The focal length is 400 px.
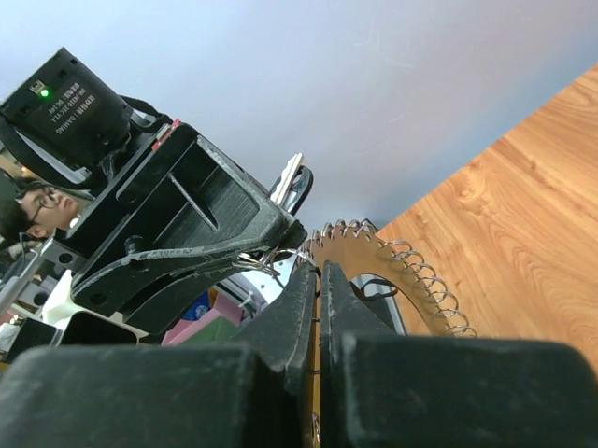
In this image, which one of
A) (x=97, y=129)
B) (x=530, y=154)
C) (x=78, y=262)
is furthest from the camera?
(x=530, y=154)

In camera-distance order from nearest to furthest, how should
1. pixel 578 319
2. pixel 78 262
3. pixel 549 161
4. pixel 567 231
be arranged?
pixel 78 262 < pixel 578 319 < pixel 567 231 < pixel 549 161

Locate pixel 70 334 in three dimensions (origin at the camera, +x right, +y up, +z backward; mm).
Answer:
(-122, -59, -220)

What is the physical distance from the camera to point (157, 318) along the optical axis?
0.701 ft

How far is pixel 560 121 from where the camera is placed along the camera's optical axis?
545 millimetres

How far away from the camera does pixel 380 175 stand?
709 millimetres

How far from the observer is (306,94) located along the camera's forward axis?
2.112 ft

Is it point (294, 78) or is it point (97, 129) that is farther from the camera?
point (294, 78)

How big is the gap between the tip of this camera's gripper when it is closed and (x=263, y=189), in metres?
0.038

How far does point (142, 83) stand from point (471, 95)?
52.8 centimetres

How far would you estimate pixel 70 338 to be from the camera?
8.66 inches

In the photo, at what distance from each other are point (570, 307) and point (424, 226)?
0.877 ft

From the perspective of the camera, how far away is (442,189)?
64.7cm

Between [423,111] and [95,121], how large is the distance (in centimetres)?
53.8

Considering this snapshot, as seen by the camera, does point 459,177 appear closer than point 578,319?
No

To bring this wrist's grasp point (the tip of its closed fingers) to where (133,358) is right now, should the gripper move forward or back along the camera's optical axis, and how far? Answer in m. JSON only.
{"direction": "back", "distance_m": 0.115}

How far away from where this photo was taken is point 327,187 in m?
0.722

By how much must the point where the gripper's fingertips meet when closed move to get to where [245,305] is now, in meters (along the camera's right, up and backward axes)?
(-0.111, -0.151, -0.682)

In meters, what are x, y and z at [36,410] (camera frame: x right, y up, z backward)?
(-0.020, -0.014, -0.032)

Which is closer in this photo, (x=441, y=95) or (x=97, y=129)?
(x=97, y=129)

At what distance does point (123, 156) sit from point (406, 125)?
515mm

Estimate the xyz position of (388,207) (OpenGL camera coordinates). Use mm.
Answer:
(167, 31, -739)

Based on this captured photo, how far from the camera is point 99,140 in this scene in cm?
25.0

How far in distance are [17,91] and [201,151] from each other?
0.118 metres

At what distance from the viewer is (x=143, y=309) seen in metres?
0.208

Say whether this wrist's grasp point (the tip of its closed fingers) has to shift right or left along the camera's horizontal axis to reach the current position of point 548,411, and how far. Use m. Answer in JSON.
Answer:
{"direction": "right", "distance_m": 0.017}
